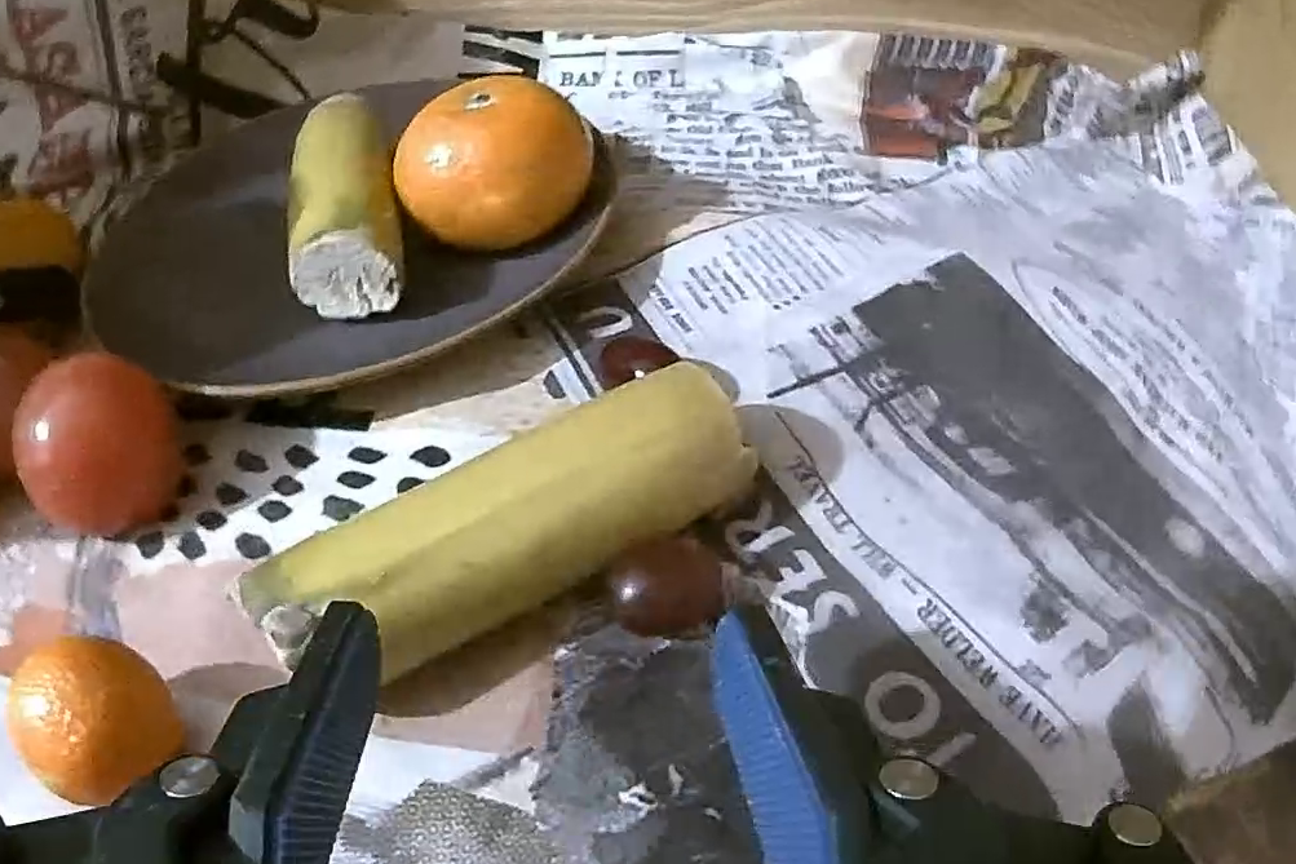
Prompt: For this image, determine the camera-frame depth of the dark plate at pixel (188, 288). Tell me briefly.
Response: Somewhere near 26.4 centimeters.

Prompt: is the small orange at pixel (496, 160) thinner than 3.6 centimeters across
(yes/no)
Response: No

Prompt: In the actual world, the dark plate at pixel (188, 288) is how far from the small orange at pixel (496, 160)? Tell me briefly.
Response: About 12.4 centimeters, straight-line.

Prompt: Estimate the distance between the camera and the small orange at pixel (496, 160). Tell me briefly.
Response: About 22.7 centimeters from the camera.

